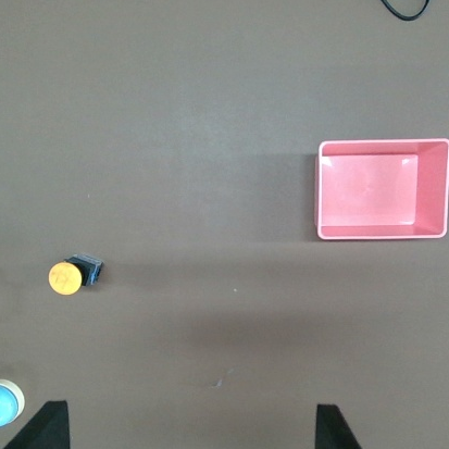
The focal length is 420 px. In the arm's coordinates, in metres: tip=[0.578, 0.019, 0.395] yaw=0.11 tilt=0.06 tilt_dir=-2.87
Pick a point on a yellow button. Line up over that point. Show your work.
Yellow button: pixel (63, 276)
Spot straight below the gripper: (230, 268)
Error right in the image ≈ -0.194 m
Error up in the image ≈ 0.002 m
Image right, in the arm's axes = (cos(yaw), sin(yaw)) = (cos(0.11), sin(0.11)) = (0.994, 0.110)
Image up, in the arm's axes = (-sin(yaw), cos(yaw)) = (-0.110, 0.994)
Move = error right × image right + error up × image up = -0.194 × (0.994, 0.110) + 0.002 × (-0.110, 0.994) = (-0.193, -0.019) m
New position = tip + move = (0.578, 0.019) + (-0.193, -0.019) = (0.385, 0.000) m
Distance to move = √((-0.193)² + (-0.019)²) = 0.194 m
Lined up already (within 0.02 m)? 0.194 ≥ 0.02, so no
